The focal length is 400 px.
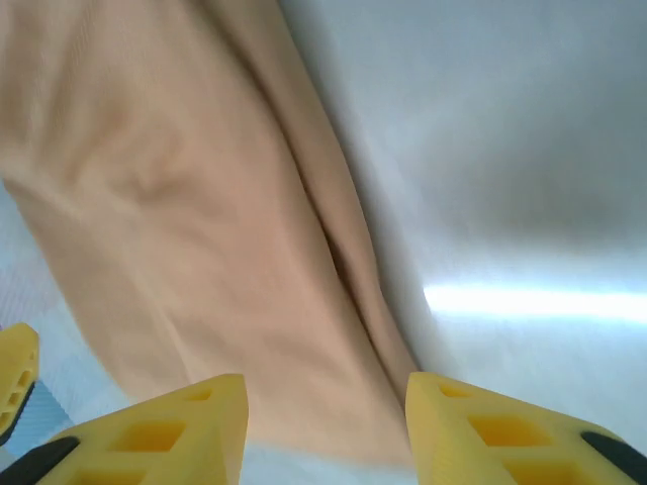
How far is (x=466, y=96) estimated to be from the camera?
3.59 inches

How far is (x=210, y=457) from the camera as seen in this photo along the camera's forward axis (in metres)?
0.067

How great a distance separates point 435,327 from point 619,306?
51 mm

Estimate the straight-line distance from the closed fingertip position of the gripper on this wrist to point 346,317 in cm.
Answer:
4.5

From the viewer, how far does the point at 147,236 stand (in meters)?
0.181

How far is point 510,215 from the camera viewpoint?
9.9 centimetres

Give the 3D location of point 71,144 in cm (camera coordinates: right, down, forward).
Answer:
(-11.7, -4.7, 18.6)

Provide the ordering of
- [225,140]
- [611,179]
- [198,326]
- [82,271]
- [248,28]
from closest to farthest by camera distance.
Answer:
[611,179] < [248,28] < [225,140] < [198,326] < [82,271]

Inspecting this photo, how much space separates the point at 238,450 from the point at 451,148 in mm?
87

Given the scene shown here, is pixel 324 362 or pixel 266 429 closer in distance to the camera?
pixel 324 362

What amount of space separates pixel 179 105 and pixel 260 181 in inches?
1.55

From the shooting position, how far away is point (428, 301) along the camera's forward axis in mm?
127

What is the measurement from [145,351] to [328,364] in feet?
0.435

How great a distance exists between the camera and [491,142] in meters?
0.093

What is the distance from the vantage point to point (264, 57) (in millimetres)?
111

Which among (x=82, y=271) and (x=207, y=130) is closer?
(x=207, y=130)

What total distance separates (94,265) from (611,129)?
238 mm

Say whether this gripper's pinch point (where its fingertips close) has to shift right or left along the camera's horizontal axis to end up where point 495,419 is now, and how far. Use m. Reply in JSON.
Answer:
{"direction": "right", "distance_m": 0.030}

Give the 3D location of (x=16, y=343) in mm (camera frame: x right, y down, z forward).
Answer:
(-177, 58, 231)

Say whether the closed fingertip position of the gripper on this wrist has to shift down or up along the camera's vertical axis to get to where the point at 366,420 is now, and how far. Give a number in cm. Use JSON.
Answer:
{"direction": "down", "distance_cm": 3.4}

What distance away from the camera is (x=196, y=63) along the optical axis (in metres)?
0.123

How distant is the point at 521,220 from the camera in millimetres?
98

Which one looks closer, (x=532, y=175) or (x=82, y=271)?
(x=532, y=175)

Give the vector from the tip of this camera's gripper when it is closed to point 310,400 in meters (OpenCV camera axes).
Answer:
(-0.005, 0.031, 0.073)

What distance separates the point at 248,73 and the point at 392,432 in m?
0.137

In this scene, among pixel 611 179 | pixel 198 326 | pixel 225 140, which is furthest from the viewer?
pixel 198 326

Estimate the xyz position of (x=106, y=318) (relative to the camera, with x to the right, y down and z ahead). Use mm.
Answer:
(-127, 45, 235)
